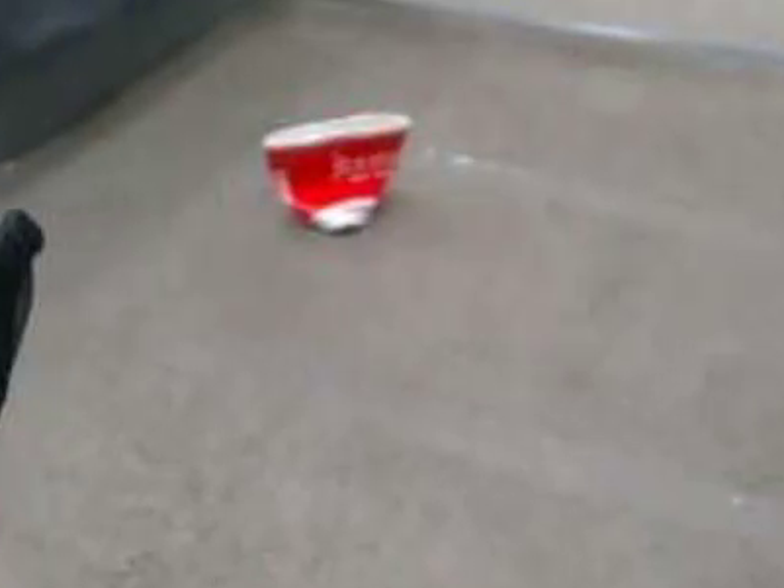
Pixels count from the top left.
Looking at this photo, what's the depth of the crushed red cup? [m] Tell me briefly. About 1.013 m from the camera.
From end to end, how long is the crushed red cup? [m] Tell me briefly. Somewhere around 0.133 m.
